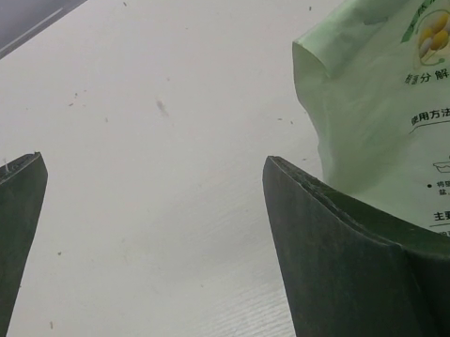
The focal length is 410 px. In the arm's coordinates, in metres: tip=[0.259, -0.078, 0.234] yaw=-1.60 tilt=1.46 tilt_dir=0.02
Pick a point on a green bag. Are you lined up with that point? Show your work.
Green bag: pixel (440, 102)
Where the gripper would land if it went straight down: (293, 273)
Error right in the picture ≈ 0.108 m
Error up in the picture ≈ 0.040 m
Picture right, in the arm's axes = (cos(yaw), sin(yaw)) = (cos(-1.60), sin(-1.60)) = (-0.029, -1.000)
Picture up, in the arm's axes = (-sin(yaw), cos(yaw)) = (1.000, -0.029)
Move = error right * picture right + error up * picture up = 0.108 * (-0.029, -1.000) + 0.040 * (1.000, -0.029) = (0.037, -0.109) m
New position = tip + move = (0.259, -0.078) + (0.037, -0.109) = (0.296, -0.187) m
Distance to move = sqrt(0.037^2 + (-0.109)^2) = 0.115 m
Lined up (within 0.02 m)? 0.115 >= 0.02, so no
